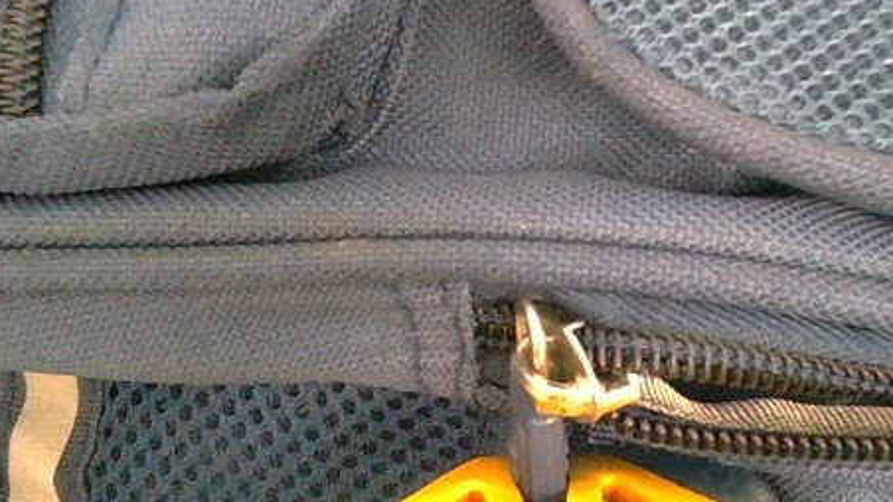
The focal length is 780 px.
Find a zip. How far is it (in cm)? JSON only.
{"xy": [809, 406], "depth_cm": 8.6}
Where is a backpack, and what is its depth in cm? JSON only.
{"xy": [180, 58], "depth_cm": 8.8}
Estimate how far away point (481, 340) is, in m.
0.09
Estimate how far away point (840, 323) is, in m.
0.08
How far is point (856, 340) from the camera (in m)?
0.08
